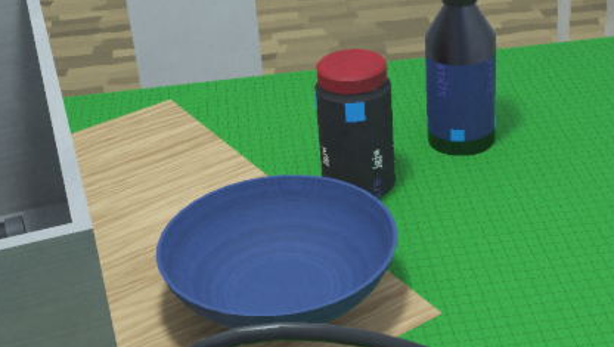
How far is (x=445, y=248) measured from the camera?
824 millimetres

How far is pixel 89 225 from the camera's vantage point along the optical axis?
19.16 inches

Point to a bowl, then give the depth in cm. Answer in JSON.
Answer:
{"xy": [278, 250], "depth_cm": 82.9}

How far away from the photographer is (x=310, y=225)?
0.833m

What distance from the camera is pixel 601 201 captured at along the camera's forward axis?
861mm

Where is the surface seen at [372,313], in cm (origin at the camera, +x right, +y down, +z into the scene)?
(4.6, 9.9, 76.4)

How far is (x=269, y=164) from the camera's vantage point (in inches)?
37.44

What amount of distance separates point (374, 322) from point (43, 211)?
1.040 feet

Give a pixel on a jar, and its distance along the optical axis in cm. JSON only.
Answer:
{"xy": [356, 120], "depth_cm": 83.9}

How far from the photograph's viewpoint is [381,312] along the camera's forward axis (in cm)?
76.5

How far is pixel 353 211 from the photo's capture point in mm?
817

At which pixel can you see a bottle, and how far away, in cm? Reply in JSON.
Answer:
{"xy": [461, 74], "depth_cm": 89.6}

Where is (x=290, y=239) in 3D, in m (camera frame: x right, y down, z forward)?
(-0.013, 0.051, 0.832)

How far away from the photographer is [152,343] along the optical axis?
756 mm
